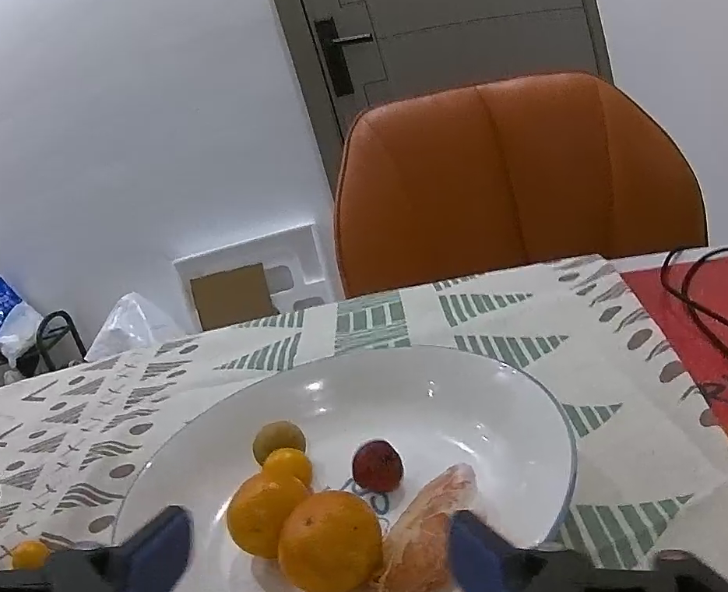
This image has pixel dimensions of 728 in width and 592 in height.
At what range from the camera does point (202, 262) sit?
1.748 m

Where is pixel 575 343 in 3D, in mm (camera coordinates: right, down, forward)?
(135, 27, 354)

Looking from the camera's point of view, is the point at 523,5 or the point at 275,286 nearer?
the point at 523,5

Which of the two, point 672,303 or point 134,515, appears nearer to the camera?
point 134,515

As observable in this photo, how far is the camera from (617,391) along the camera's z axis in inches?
11.57

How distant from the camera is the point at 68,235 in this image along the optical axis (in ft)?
5.821

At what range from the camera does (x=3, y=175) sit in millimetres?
1701

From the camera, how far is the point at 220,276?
1.757 metres

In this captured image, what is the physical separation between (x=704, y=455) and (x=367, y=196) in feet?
1.698

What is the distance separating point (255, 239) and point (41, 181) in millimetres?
778

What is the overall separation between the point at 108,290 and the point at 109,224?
23.1 cm

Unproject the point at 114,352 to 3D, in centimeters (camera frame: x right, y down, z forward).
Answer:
(-76.0, 15.8, 165.3)

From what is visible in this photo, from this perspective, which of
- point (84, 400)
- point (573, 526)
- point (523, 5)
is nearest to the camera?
point (573, 526)

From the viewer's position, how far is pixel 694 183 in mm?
643

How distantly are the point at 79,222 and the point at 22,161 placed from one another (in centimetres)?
30.4

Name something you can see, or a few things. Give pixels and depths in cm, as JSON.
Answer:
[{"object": "red fruit", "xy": [378, 465], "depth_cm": 26.1}, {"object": "greenish fruit", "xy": [279, 439], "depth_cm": 29.6}, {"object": "white plate", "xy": [503, 403], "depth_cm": 26.9}]

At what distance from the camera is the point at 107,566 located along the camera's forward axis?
0.275ft

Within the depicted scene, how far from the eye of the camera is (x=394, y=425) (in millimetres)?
304
